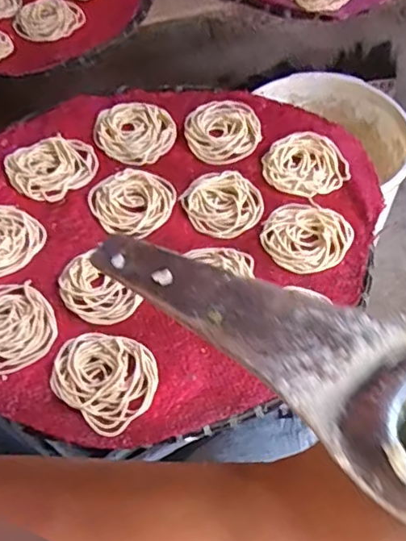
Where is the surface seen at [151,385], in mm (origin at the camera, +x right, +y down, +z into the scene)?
(-34, 80, 384)

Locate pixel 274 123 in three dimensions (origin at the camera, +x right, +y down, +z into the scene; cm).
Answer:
(6.7, -13.0, 54.6)

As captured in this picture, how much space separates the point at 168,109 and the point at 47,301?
0.242m

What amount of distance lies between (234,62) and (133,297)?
1.055 meters

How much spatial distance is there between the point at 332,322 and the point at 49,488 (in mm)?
174

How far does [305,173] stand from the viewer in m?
0.504

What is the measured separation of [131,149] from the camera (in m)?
0.535

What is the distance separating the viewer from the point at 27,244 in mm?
472

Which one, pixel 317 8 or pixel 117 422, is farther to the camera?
pixel 317 8

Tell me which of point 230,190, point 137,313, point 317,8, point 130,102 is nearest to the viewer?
point 137,313

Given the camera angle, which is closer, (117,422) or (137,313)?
(117,422)

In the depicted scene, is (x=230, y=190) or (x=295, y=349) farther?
(x=230, y=190)

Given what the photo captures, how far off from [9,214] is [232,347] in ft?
1.118

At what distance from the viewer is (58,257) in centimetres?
47.0

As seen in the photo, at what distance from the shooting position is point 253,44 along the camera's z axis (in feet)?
4.419

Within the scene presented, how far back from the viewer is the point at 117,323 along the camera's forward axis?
43.0 cm

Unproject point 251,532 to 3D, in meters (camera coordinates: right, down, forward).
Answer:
(0.020, 0.107, 0.218)

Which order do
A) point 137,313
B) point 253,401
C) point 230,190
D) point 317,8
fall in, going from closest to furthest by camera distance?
1. point 253,401
2. point 137,313
3. point 230,190
4. point 317,8

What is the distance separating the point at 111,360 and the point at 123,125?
244 millimetres

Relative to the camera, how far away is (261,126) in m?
0.550

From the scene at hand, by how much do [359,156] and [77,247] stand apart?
25.3 cm

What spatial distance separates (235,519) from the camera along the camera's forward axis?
0.221 metres

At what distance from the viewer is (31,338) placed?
417 millimetres
